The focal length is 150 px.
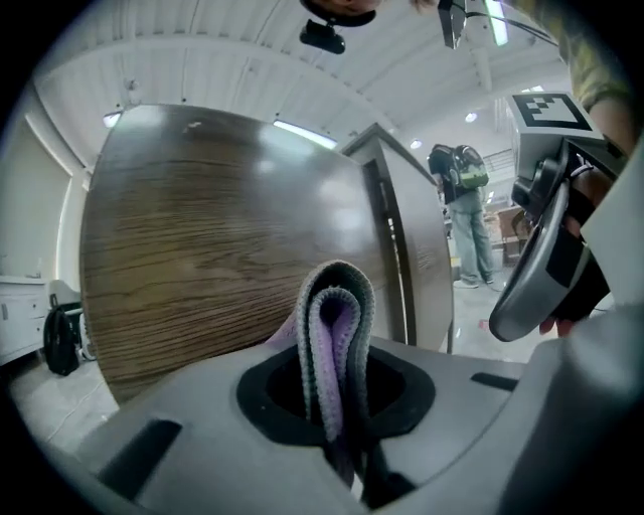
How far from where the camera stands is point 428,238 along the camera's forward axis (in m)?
0.32

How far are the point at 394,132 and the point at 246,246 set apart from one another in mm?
3520

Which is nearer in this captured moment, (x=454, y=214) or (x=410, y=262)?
(x=410, y=262)

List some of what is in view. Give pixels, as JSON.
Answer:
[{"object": "folded purple cloth", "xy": [337, 333]}]

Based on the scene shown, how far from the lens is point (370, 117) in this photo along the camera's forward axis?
2.14 meters

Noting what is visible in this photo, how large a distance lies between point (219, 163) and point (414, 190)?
1.182 feet

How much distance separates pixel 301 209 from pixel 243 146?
7.9 centimetres

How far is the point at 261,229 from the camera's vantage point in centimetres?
11.2

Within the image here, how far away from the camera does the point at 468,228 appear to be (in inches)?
45.07

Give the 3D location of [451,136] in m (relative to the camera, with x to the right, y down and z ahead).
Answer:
(2.729, -2.698, 2.307)

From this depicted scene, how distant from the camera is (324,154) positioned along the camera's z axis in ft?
0.57

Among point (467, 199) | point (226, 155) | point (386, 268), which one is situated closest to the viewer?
point (226, 155)

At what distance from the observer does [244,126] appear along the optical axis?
0.350ft

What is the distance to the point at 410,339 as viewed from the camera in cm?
24.2

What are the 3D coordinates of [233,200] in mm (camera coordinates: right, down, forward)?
(-71, -42, 99)

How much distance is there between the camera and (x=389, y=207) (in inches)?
9.95

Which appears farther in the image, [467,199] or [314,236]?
[467,199]

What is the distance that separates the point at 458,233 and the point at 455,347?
1.13 m
